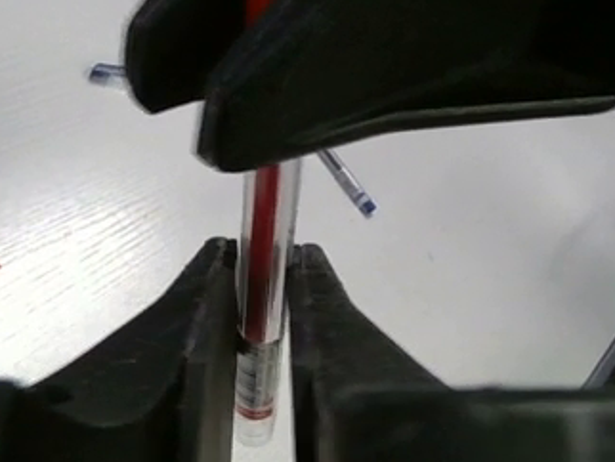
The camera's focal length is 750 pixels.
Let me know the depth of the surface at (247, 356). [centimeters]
Approx. 13.4 centimetres
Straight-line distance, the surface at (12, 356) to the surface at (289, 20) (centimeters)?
Approx. 33.6 centimetres
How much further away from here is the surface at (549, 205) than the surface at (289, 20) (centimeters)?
Approx. 55.7 centimetres
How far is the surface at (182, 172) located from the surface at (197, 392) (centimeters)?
Approx. 40.2 centimetres
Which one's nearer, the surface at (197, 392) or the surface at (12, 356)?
The surface at (197, 392)
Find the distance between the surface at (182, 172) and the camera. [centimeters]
Approx. 47.6 centimetres
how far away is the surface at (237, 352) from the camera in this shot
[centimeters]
Approx. 13.1 centimetres
